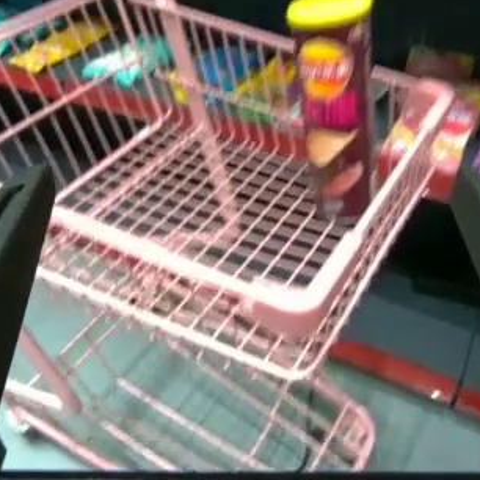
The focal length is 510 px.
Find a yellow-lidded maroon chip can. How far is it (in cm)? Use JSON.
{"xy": [331, 10], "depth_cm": 40.2}
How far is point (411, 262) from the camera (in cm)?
107.6
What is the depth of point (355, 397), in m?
0.990
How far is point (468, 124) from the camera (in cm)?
73.8
